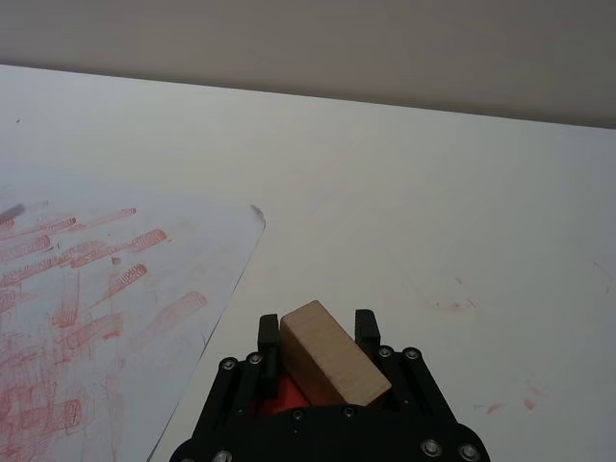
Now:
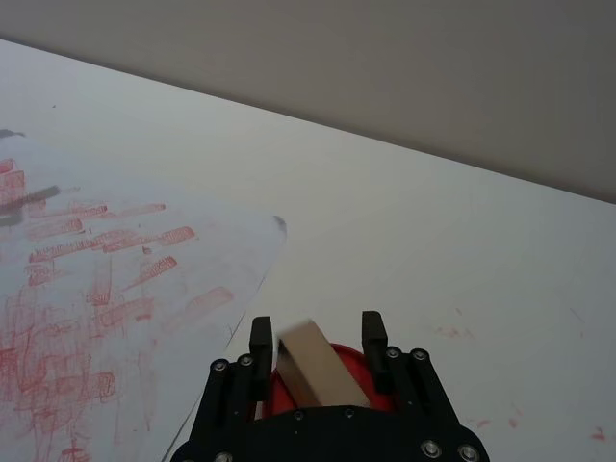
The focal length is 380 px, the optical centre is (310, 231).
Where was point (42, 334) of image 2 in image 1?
[7, 365]
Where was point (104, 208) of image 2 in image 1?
[73, 220]
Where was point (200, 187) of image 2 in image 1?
[172, 183]
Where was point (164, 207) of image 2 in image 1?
[134, 211]
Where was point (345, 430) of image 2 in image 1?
on the gripper
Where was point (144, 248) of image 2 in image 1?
[114, 258]
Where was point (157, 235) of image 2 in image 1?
[127, 242]
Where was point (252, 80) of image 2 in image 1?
[223, 58]
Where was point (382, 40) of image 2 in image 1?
out of view
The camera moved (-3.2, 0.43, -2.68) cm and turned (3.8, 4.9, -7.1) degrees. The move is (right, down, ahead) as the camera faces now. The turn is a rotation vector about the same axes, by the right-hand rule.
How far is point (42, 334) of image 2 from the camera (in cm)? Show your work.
In image 1: (7, 365)
Lens distortion: small
Without the rotation = (7, 365) rotated by (-3.8, -4.9, 7.1) degrees = (-77, 361)
Disparity in x = -77 − 42 = -119 px
Pixels from centre = -77 − 310 = -387 px
Depth = (focal length × move right − pixels from centre × move ahead) / disparity = (380 × (-3.2) − (-387) × (-2.68)) / (-119) = (-1216 − 1037.16) / (-119) = -2253.16 / (-119) = 18.9 cm
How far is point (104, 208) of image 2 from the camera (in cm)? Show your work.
In image 1: (73, 220)
Lens distortion: small
Without the rotation = (73, 220) rotated by (-3.8, -4.9, 7.1) degrees = (28, 212)
Disparity in x = 28 − 104 = -76 px
Pixels from centre = 28 − 310 = -282 px
Depth = (focal length × move right − pixels from centre × move ahead) / disparity = (380 × (-3.2) − (-282) × (-2.68)) / (-76) = (-1216 − 755.76) / (-76) = -1971.76 / (-76) = 25.9 cm
